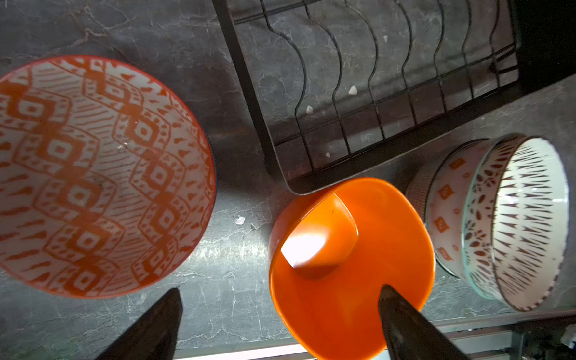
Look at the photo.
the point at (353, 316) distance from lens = 18.2 cm.
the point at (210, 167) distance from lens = 12.0 cm.
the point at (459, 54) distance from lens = 23.8 cm.
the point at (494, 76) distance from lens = 25.3 cm.
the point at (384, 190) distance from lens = 15.1 cm.
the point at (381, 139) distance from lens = 22.7 cm.
